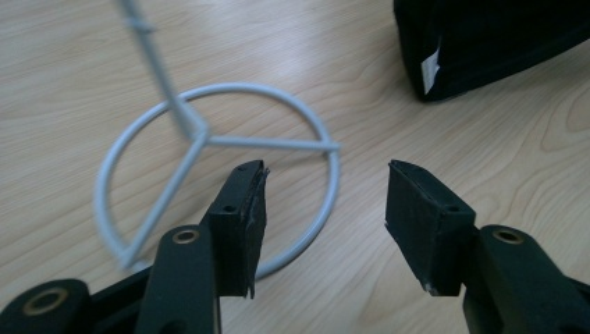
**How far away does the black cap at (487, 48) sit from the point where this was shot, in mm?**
201

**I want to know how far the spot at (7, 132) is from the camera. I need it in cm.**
19.6

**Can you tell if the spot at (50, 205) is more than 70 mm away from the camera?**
Yes

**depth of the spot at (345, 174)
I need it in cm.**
17.4

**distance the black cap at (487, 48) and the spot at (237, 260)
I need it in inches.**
8.6

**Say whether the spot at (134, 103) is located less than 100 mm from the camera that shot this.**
No

